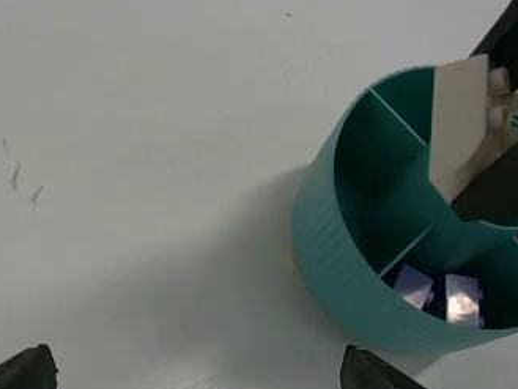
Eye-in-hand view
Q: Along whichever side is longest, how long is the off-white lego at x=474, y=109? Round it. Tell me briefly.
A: The length of the off-white lego at x=474, y=109 is about 5 cm.
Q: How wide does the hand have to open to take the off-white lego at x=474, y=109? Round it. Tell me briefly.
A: The width of the off-white lego at x=474, y=109 is 3 cm.
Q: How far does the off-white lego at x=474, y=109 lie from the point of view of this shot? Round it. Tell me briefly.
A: In camera coordinates, the off-white lego at x=474, y=109 has a depth of 22 cm.
